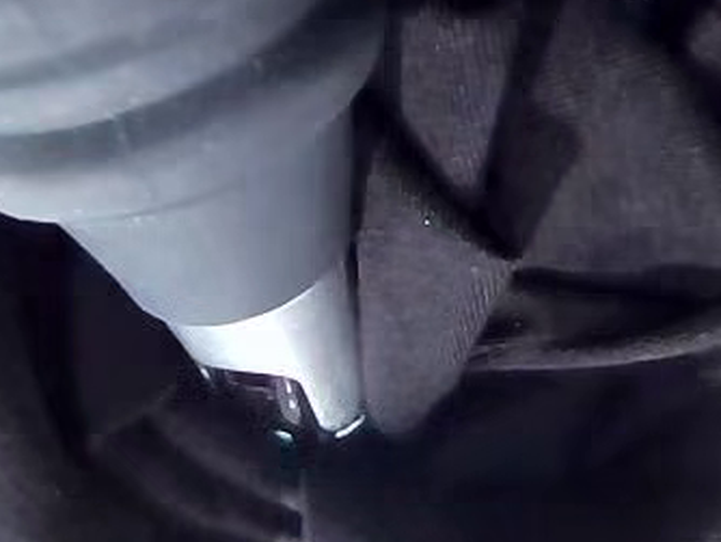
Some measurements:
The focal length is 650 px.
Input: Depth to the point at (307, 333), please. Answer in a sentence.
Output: The point at (307, 333) appears at a camera distance of 7.4 centimeters.
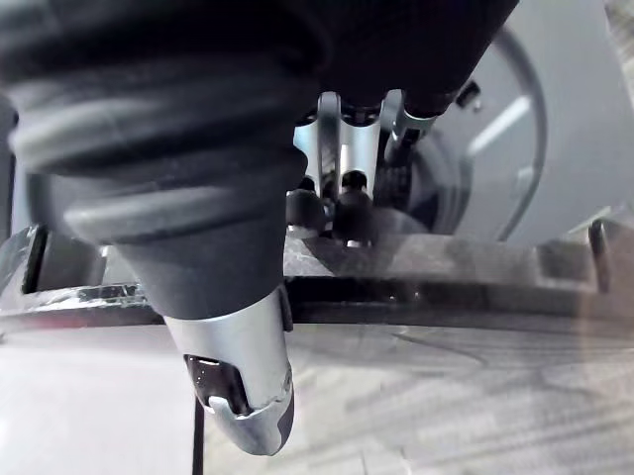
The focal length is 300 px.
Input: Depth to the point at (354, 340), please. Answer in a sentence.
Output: The point at (354, 340) appears at a camera distance of 15.9 centimeters.
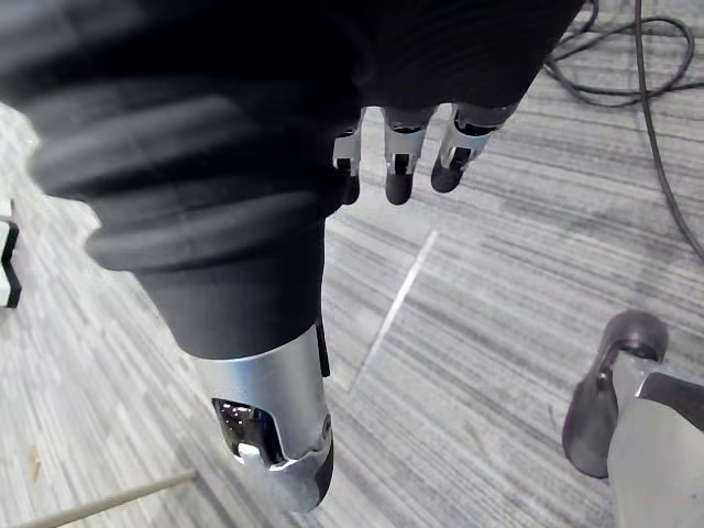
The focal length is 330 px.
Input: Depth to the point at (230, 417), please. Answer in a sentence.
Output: The point at (230, 417) appears at a camera distance of 6.8 centimeters.
